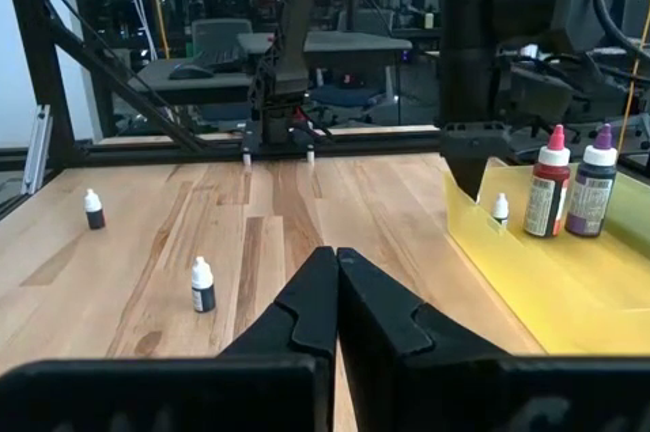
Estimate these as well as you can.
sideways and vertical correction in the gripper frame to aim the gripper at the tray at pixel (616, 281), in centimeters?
Go 27.8 cm to the right and 16.3 cm down.
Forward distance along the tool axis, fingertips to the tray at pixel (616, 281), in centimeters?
24.6 cm ahead.
